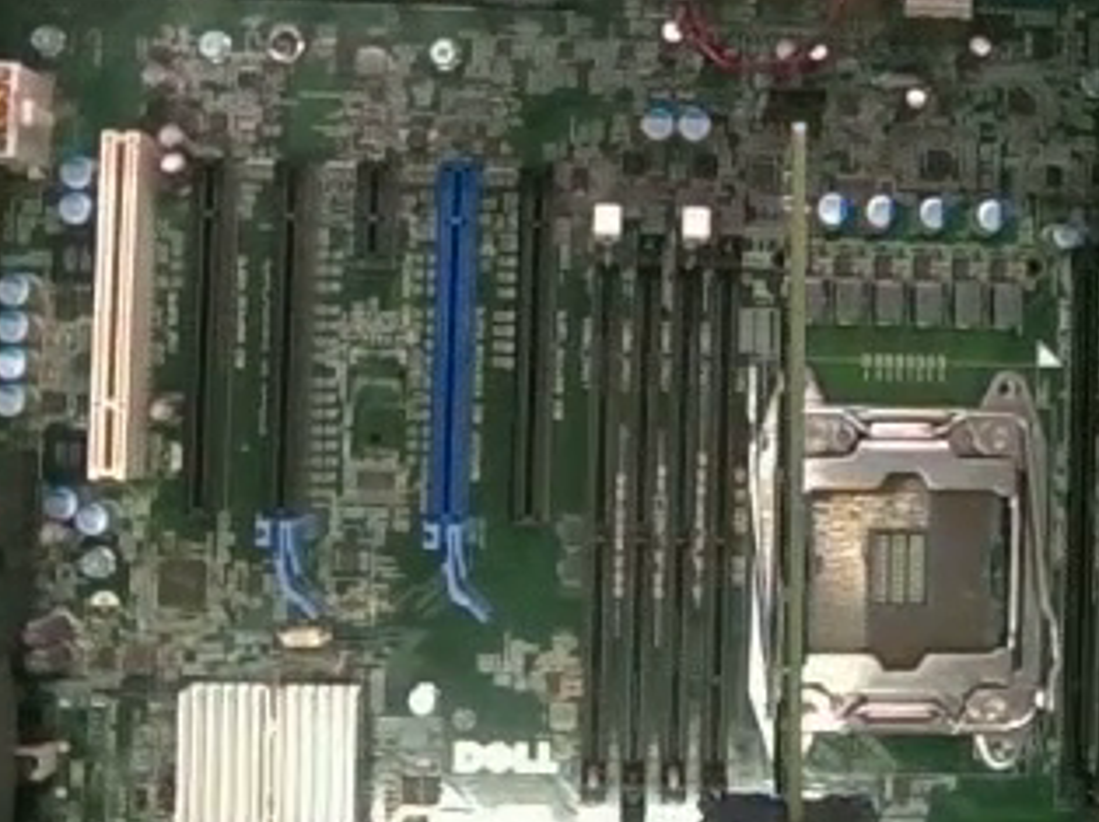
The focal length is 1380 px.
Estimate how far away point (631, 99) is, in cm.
35.8
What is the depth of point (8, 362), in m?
0.337
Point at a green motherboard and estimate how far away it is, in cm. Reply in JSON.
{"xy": [460, 278], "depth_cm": 34.4}
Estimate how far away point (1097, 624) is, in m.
0.359
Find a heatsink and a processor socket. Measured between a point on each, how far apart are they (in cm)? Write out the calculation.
Heatsink: at (274, 774), depth ~ 34.0 cm
Processor socket: at (925, 501), depth ~ 35.6 cm
Difference across the image ~ 17.6 cm
Depth difference = 35.6 - 34.0 = 1.6 cm
Straight-line distance = sqrt(difference across the image**2 + depth difference**2) = sqrt(17.6**2 + 1.6**2) = 17.7 cm
